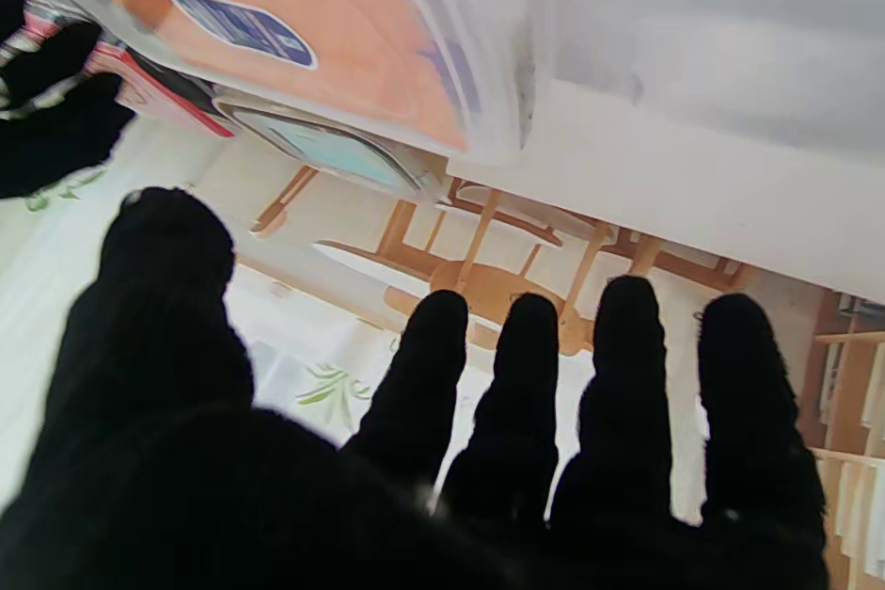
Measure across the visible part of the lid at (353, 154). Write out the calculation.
Physical size ≈ 16.9 cm
Edge pixels: (220, 110), (440, 184)
Size in the image = √((440 - 220)² + (184 - 110)²) = 232 px
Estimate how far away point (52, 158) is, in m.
0.234
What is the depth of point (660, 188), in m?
0.342
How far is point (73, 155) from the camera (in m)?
0.240
